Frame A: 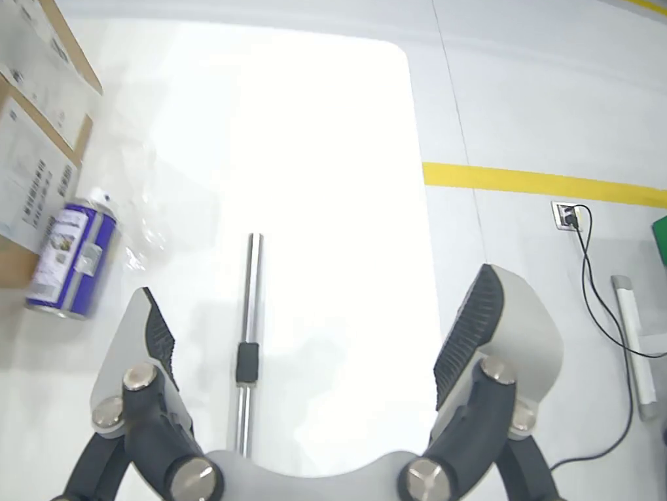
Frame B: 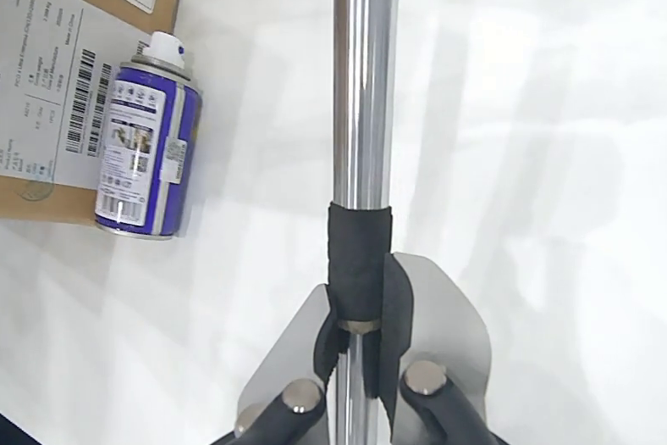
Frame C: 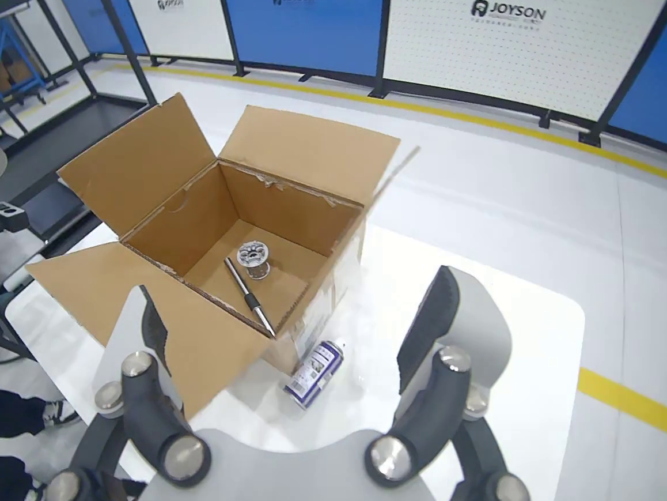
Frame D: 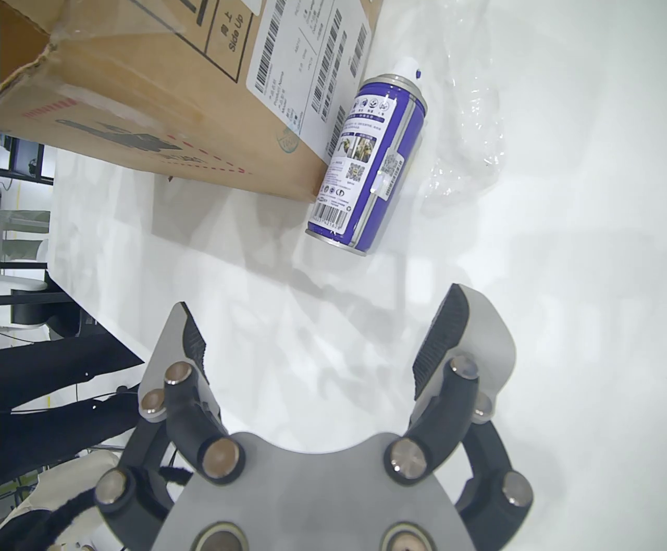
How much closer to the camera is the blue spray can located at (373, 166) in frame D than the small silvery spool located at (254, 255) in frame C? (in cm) 36.1
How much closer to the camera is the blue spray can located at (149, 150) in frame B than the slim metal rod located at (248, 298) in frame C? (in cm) 25.2
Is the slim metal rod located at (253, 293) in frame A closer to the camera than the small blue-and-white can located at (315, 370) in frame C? yes
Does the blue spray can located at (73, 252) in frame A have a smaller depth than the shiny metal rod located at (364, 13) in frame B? no
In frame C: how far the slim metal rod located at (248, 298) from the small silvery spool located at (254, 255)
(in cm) 7.5
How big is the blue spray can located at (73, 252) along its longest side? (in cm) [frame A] 9.4
